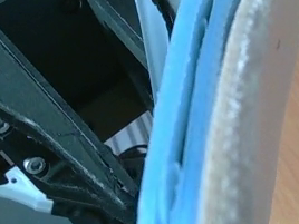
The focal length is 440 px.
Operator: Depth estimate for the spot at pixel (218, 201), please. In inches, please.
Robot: Roughly 2.4 inches.
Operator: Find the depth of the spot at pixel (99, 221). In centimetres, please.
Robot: About 50.1 centimetres.
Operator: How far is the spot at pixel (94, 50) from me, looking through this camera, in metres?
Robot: Roughly 0.165 metres from the viewpoint.
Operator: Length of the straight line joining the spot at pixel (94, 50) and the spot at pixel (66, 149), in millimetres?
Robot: Estimated: 60 millimetres.
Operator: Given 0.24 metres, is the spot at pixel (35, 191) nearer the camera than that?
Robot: no
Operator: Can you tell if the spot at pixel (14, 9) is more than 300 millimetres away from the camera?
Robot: no
